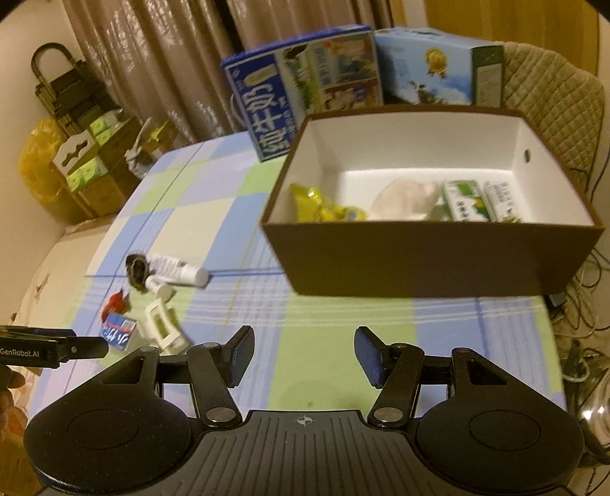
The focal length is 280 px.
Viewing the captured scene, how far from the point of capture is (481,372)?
0.233 feet

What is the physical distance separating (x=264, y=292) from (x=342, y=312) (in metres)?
0.104

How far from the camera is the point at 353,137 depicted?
16.09 inches

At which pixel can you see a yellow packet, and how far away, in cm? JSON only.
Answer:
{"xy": [324, 206], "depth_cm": 34.1}

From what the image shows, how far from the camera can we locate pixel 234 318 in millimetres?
344

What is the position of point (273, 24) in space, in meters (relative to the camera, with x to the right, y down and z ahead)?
(-0.158, -1.180, 1.046)

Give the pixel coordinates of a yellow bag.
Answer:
(42, 160)

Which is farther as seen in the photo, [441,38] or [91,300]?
[91,300]

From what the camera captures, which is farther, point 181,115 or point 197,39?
point 181,115

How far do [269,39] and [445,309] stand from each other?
1473 mm

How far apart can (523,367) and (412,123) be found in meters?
0.353

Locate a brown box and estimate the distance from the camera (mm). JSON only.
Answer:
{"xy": [431, 259], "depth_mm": 243}

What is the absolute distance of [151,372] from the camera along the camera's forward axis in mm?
70

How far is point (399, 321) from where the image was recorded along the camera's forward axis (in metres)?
0.289

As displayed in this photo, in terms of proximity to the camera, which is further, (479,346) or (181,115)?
(181,115)

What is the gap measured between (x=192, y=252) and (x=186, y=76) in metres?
1.429

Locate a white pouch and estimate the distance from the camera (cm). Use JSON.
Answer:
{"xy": [404, 198], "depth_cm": 33.2}

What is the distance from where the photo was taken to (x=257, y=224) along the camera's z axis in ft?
1.447

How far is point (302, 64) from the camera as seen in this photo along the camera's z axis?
1.357ft

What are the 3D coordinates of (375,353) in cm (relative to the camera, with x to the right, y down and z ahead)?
(2.6, 3.2, 9.8)

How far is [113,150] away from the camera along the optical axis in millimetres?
1012
